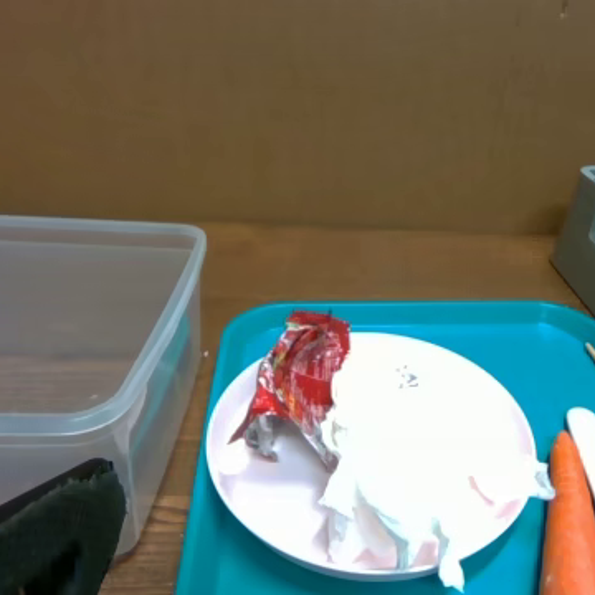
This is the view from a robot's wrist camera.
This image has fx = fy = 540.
### What distance is the white tissue seen at x=409, y=496 from the camera at, in centimeters?
24.4 centimeters

### tcp to the round white plate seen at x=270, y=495 along the approach axis, how far
Give it in centimeters.
13.8 centimeters

### What side-to-side motion aligns the claw with the white tissue seen at x=409, y=496, in centimeters?
right 1.3 centimeters

### Should the jaws be shifted right to match up with the round white plate?
no

### how far is the white tissue seen at x=409, y=496 off the gripper line vertically in the hand cam
Give it in centimeters.
down 11.6 centimeters

